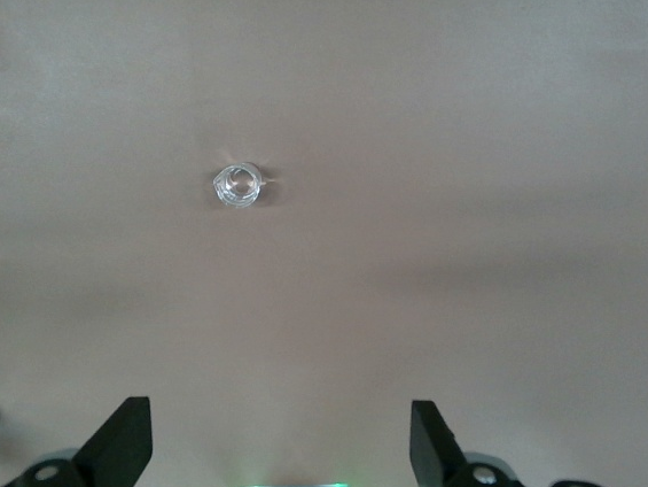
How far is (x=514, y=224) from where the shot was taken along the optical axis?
0.590m

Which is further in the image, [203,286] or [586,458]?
[586,458]

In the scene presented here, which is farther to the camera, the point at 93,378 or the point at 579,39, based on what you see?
the point at 93,378

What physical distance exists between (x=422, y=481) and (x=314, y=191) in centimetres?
45.7

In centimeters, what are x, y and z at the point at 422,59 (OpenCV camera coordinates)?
(11.6, -21.7, 52.6)

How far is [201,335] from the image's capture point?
61.8 cm

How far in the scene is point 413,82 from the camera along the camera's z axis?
1.750ft

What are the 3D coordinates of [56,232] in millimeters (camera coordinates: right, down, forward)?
(-349, -14, 567)

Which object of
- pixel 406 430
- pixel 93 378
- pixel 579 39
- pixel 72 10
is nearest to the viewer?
pixel 72 10

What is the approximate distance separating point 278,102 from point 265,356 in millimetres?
346

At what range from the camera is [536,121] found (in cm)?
55.3

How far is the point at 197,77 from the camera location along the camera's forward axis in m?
0.520

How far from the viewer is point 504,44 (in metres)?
0.526

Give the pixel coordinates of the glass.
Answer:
[237, 185]

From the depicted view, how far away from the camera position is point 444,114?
1.790 feet

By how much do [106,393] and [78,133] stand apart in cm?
37.0

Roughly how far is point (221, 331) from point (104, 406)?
219 millimetres

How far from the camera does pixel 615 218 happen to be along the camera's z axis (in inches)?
23.38
